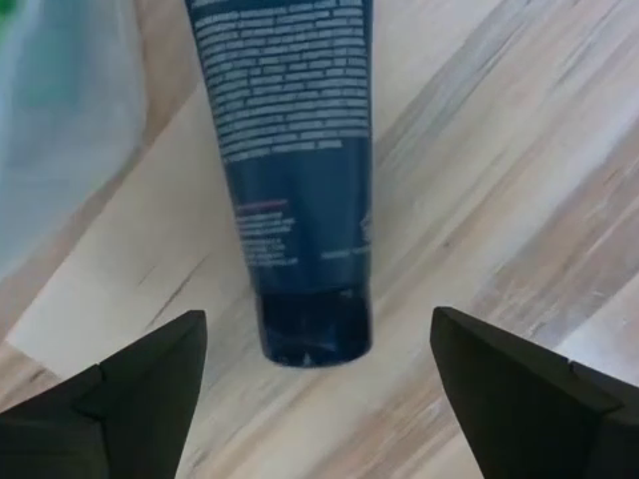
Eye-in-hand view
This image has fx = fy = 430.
Which would the camera see as farther away: the spot at (590, 245) or the dark blue tube at pixel (297, 173)?
Answer:
the spot at (590, 245)
I need to know: is the spot at (197, 410) over 80 mm from the camera?
Answer:
yes
What's the z-distance of the spot at (559, 200) from the camera? A rough figure will do.
Answer:
135 mm
camera to the spot at (475, 371) distance pls
A rough figure will do.
Answer:
89 mm
Find the depth of the spot at (121, 297). A rough figure will do.
Answer:
127 mm
What depth does the camera see the spot at (161, 402) at? A rough figure will do.
Answer:
73 mm
